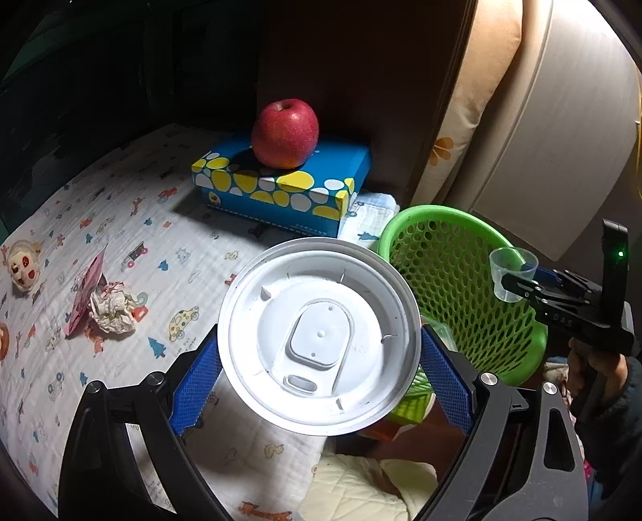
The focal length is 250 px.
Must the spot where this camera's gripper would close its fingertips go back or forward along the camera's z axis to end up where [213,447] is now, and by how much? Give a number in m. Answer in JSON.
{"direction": "forward", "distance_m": 0.031}

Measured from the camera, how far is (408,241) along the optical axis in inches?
13.78

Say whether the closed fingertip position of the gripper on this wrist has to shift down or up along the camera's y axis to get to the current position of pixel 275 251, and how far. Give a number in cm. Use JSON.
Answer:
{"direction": "up", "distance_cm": 3.9}

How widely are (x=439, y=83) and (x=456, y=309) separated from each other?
39.2cm

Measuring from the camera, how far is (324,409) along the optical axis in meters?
0.093

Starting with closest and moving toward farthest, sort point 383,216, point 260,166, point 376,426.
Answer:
point 260,166, point 383,216, point 376,426

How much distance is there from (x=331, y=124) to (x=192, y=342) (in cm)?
36.3

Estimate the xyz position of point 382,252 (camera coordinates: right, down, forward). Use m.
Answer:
(0.063, -0.007, 0.257)

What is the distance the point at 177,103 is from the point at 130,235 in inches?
21.58

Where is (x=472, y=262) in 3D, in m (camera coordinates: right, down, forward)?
(0.253, 0.005, 0.367)

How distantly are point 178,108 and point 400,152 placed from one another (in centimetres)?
70.4

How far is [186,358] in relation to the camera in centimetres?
8.2

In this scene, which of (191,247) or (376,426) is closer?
(191,247)

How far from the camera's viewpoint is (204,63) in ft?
1.472

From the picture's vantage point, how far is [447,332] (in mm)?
419

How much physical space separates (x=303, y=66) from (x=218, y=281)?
338 millimetres

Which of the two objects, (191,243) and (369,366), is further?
(191,243)

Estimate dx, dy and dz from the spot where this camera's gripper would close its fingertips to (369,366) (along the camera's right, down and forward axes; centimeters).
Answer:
(2.2, 1.6, -2.3)

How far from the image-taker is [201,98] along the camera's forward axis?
0.539 m

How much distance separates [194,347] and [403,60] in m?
0.437

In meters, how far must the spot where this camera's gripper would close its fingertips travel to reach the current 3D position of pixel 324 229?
0.192

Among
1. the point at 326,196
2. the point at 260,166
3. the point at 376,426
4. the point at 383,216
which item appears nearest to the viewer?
the point at 326,196

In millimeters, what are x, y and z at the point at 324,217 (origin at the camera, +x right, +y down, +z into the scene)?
(1, -48, 282)

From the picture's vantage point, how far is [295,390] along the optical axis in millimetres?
99

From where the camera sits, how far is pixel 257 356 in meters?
0.105

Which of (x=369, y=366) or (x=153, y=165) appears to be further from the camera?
(x=153, y=165)

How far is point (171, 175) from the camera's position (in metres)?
0.414
